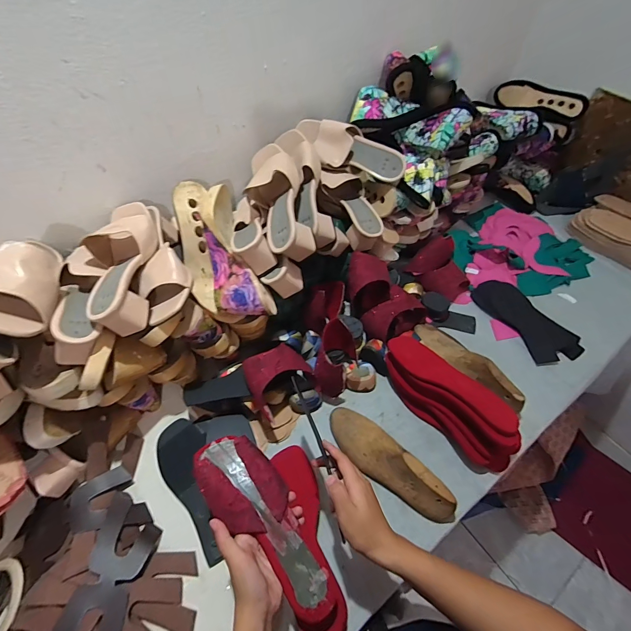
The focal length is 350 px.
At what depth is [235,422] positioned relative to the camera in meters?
0.635

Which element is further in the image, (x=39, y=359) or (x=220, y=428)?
(x=220, y=428)

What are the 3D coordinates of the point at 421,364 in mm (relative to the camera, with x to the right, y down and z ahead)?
(191, 89, 626)

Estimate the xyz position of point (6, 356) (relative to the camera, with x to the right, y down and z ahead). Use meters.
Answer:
(-0.348, 0.047, 0.392)

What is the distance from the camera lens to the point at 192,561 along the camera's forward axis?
1.705 feet

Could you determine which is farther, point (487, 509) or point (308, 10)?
point (487, 509)

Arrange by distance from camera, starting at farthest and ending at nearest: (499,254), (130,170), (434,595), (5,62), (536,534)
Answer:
(536,534) → (499,254) → (130,170) → (5,62) → (434,595)

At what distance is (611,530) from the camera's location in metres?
1.201

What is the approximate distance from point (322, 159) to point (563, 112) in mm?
777

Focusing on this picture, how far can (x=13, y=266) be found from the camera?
429mm

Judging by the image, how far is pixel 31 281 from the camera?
1.424 feet

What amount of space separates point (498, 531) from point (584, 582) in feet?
0.870

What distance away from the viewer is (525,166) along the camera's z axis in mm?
1020

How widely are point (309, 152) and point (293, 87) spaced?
15.3 cm

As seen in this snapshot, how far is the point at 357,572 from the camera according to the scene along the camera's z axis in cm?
51.2

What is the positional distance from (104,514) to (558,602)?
53.60 inches

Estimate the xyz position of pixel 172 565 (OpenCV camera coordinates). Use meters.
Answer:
(-0.211, 0.369, 0.513)

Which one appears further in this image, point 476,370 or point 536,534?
point 536,534

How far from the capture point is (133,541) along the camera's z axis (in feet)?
1.692

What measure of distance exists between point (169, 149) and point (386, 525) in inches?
25.54

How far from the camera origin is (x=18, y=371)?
48.9cm

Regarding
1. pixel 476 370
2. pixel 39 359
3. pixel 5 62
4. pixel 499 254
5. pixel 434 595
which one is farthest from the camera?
pixel 499 254

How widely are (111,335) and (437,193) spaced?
2.199 feet
